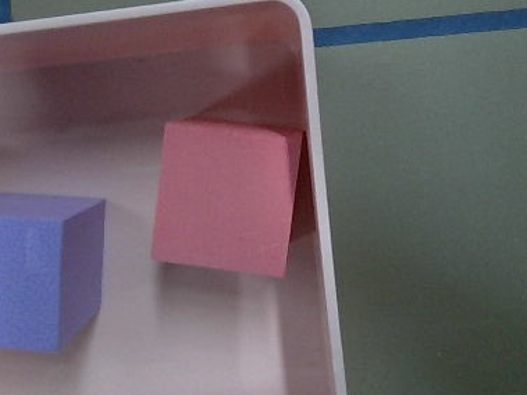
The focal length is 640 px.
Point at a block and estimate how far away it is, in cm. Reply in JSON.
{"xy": [18, 258], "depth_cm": 29.4}
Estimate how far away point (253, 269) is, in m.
0.288
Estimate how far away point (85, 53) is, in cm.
32.4
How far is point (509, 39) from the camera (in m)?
0.333
